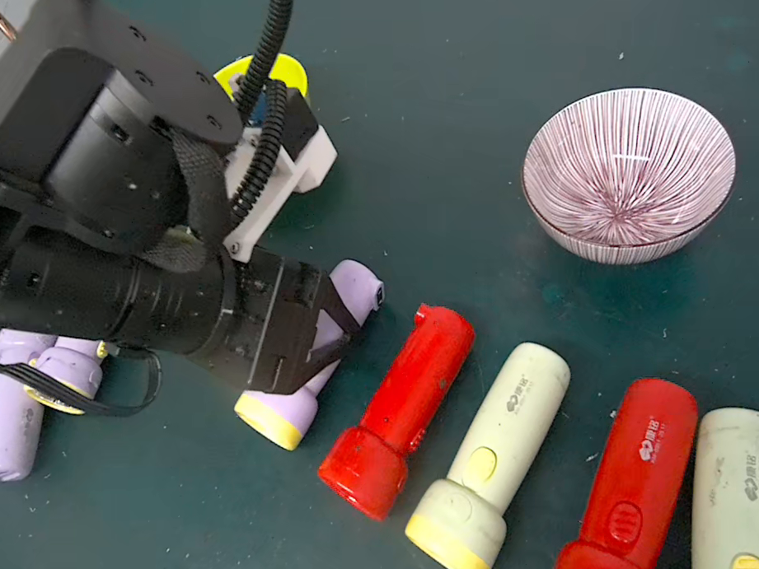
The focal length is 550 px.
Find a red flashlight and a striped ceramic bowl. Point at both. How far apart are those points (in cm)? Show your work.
Red flashlight: at (365, 464), depth ≈ 30.3 cm
Striped ceramic bowl: at (629, 170), depth ≈ 36.8 cm
Offset across the image ≈ 24.2 cm
Depth offset = 36.8 − 30.3 = 6.5 cm
Total distance = √(offset across the image² + depth offset²) = √(24.2² + 6.5²) = 25.1 cm
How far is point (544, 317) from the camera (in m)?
0.355
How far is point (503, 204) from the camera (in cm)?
40.2
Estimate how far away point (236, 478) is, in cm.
36.3
